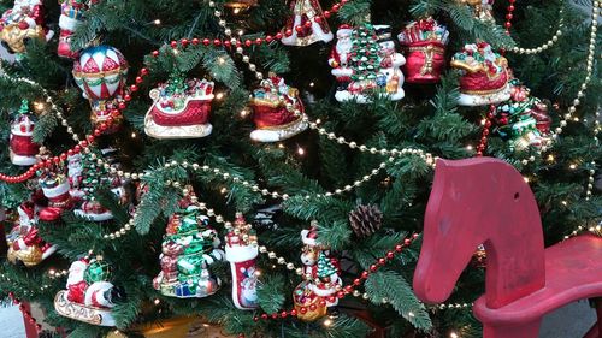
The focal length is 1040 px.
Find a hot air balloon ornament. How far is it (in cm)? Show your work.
Pixel: (101, 79)
Edge pixels: (99, 46), (107, 131)
Size in pixels = √((107 − 99)² + (131 − 46)²) = 85 px
Physical size ≈ 12.5 cm
Depth = focal length × physical size / size in pixels = 1040 × 12.5 / 85 = 152.9 cm
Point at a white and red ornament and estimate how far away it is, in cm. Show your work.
Pixel: (242, 264)
Edge pixels: (238, 213), (246, 309)
Size in pixels = √((246 − 238)² + (309 − 213)²) = 96 px
Physical size ≈ 13.8 cm
Depth = focal length × physical size / size in pixels = 1040 × 13.8 / 96 = 149.5 cm
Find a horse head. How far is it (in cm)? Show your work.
Pixel: (474, 224)
Edge pixels: (422, 298), (514, 170)
Size in pixels = √((514 − 422)² + (298 − 170)²) = 158 px
Physical size ≈ 17.8 cm
Depth = focal length × physical size / size in pixels = 1040 × 17.8 / 158 = 117.2 cm
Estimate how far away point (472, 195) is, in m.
1.166
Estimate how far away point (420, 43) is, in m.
1.489
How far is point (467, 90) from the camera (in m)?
1.502
